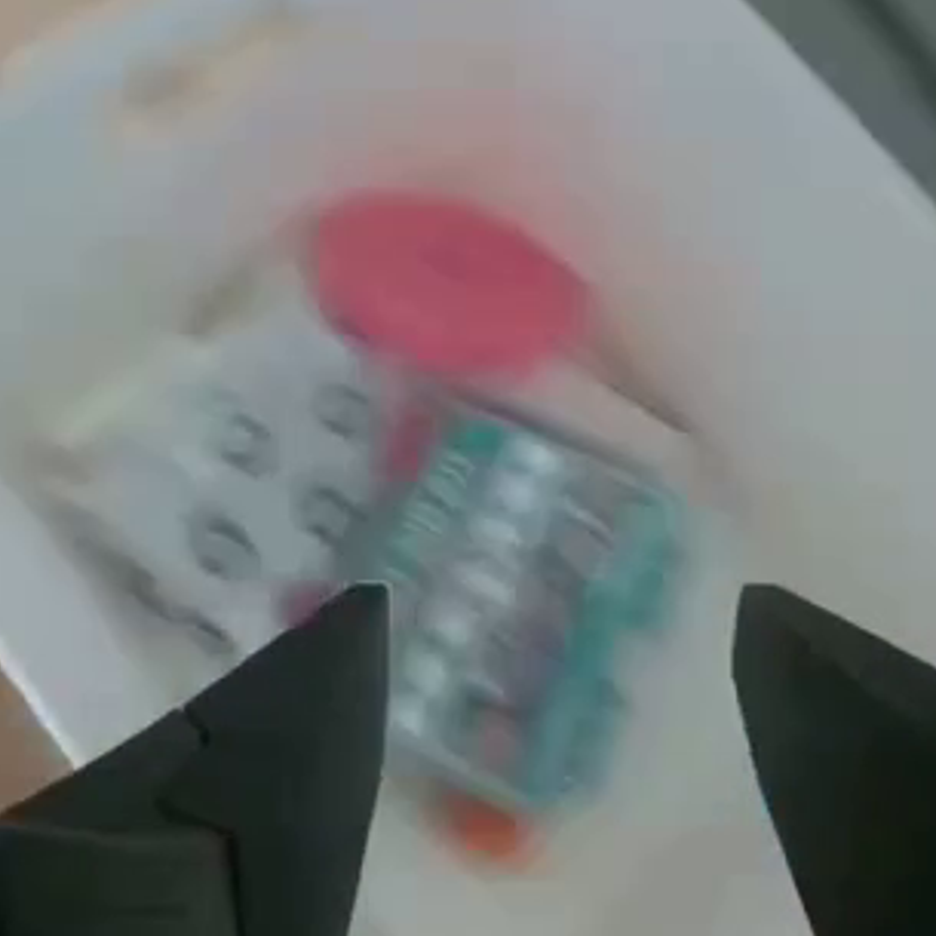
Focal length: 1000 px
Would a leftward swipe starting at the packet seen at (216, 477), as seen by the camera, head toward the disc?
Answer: no
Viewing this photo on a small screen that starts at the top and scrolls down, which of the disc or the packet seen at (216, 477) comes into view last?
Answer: the packet
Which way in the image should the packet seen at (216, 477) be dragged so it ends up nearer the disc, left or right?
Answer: right
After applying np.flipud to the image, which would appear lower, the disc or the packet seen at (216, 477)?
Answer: the disc
